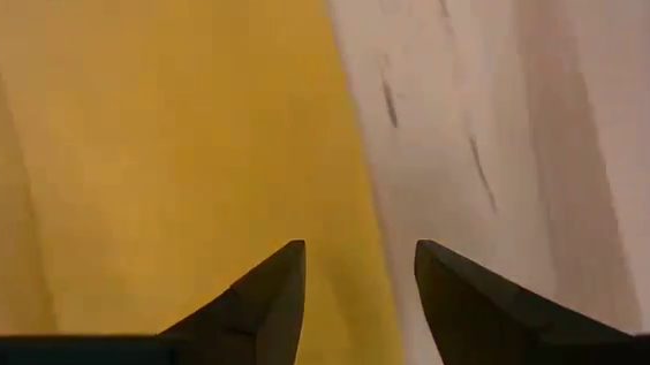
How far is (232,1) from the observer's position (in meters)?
0.155

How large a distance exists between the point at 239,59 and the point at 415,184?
89 millimetres

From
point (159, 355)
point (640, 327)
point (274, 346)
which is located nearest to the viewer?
point (159, 355)

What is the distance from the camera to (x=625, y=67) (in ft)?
0.478

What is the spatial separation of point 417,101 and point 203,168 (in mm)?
91

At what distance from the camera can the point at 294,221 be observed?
0.494ft

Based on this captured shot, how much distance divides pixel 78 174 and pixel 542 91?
0.192 metres

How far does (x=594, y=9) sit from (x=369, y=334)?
0.515 ft

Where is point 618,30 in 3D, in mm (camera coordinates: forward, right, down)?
(146, 116, -60)

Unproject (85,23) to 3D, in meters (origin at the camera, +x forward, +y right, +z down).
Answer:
(0.157, -0.102, -0.068)

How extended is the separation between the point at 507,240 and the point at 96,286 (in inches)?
6.63

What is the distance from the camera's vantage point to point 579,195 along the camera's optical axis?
14.6 cm

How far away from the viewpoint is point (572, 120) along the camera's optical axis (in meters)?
0.147

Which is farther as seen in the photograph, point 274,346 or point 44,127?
point 44,127

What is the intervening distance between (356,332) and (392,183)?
61 millimetres

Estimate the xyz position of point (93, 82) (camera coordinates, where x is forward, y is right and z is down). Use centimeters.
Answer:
(15.6, -9.7, -4.2)

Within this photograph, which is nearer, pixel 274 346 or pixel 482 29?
pixel 274 346

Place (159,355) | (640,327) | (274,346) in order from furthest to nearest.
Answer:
(640,327) → (274,346) → (159,355)

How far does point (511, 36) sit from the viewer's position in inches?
5.87

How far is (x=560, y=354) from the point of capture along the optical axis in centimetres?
5.0

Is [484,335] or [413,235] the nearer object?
[484,335]

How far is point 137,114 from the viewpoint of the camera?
0.506 ft

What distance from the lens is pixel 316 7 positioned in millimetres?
154
